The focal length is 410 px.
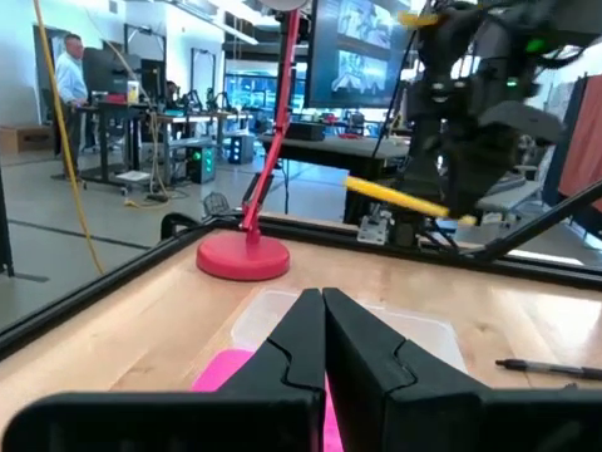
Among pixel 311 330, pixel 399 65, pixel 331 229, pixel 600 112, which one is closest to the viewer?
pixel 311 330

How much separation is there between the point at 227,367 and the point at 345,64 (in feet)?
4.035

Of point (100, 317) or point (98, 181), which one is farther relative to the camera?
point (98, 181)

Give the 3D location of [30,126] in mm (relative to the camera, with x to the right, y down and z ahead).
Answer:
(-3587, -1323, 5176)

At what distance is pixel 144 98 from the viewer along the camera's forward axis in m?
4.708

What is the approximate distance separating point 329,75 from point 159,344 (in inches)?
42.98

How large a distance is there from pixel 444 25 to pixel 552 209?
0.363 metres

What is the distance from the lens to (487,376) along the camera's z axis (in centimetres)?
43.4

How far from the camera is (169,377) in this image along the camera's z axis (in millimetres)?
373

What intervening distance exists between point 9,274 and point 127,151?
8.887ft

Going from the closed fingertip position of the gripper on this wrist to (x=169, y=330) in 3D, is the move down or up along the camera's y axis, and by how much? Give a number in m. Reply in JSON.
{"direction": "down", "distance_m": 0.099}

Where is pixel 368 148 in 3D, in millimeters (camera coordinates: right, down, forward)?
(203, -236, 1259)

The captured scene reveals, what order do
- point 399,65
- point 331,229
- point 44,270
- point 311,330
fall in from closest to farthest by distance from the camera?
1. point 311,330
2. point 331,229
3. point 399,65
4. point 44,270

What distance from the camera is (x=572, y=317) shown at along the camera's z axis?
0.598 m

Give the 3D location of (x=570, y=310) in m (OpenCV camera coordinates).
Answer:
(0.401, 0.127, 0.621)

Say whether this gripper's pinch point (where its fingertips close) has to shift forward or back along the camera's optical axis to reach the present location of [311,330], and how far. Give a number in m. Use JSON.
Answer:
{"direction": "back", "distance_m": 0.031}

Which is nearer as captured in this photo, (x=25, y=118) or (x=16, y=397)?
(x=16, y=397)

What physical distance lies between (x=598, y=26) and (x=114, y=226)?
3832mm

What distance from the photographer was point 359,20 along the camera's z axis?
1.394 metres

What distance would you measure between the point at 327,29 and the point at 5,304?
7.421ft

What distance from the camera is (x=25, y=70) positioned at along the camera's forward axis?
497.6 cm

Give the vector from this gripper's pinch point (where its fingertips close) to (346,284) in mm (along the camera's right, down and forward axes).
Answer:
(65, 70, 523)

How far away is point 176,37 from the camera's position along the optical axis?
17.107 feet

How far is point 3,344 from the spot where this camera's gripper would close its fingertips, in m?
0.399

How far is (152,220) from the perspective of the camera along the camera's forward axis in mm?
3912

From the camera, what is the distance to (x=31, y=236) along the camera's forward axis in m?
3.201

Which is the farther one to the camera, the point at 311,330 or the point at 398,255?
the point at 398,255
